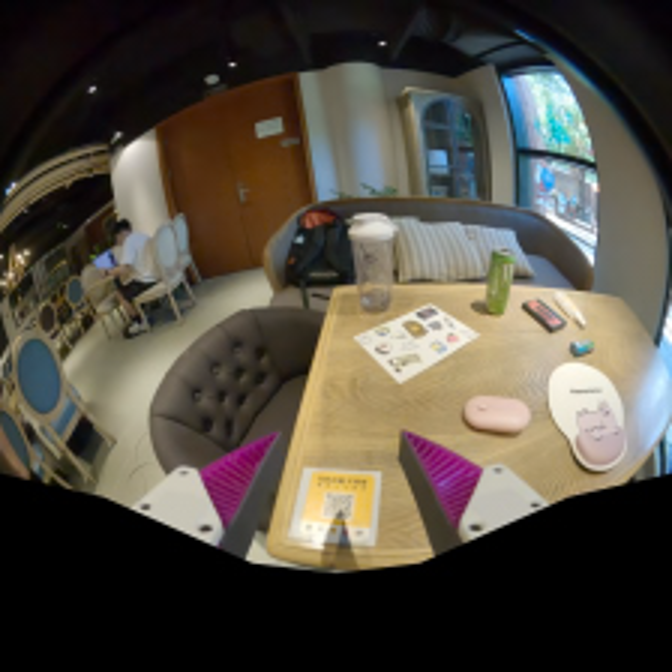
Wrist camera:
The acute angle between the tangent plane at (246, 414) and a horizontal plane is 65 degrees.
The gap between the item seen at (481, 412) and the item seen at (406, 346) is 0.105 metres.
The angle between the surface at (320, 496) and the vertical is 89 degrees.
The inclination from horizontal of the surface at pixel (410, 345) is 1 degree.
